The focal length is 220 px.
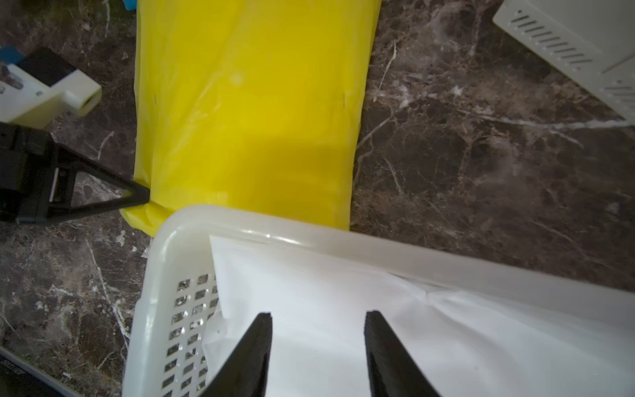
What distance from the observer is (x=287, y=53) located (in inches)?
8.14

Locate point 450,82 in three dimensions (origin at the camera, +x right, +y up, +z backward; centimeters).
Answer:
(11.9, 9.5, -19.5)

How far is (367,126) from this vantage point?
21.0 centimetres

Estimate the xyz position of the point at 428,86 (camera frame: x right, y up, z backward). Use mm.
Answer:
(102, 94, -199)

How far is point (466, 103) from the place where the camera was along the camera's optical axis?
192mm

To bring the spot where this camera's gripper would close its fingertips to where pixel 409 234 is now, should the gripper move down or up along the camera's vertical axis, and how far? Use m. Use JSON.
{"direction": "up", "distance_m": 0.021}

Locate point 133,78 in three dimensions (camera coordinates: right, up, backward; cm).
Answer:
(-22.7, 14.1, -27.9)

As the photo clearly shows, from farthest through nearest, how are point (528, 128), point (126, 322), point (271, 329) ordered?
point (126, 322) → point (528, 128) → point (271, 329)

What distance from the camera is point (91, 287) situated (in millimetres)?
291

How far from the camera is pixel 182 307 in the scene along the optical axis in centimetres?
16.0

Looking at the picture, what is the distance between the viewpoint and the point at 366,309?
0.19 meters

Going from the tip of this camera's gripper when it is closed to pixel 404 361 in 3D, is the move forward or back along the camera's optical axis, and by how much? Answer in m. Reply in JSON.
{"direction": "back", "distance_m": 0.028}

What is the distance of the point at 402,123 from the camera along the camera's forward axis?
20.3 centimetres

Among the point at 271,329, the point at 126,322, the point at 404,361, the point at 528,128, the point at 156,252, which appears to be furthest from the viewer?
the point at 126,322

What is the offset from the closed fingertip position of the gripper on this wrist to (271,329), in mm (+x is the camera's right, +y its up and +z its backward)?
(-19, -2, -1)

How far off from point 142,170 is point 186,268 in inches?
6.07

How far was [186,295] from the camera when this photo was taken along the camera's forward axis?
0.525 feet

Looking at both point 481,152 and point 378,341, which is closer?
point 378,341

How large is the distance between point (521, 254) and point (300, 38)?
0.26 m

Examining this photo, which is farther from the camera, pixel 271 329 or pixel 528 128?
pixel 528 128

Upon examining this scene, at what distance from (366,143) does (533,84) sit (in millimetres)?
138

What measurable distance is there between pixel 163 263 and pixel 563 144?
0.991ft

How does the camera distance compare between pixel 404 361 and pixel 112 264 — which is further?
pixel 112 264

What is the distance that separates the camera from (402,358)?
6.8cm

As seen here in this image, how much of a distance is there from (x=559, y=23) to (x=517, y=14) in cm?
2.8

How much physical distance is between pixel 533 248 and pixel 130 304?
425mm

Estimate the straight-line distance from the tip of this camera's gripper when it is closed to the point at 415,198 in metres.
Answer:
0.15
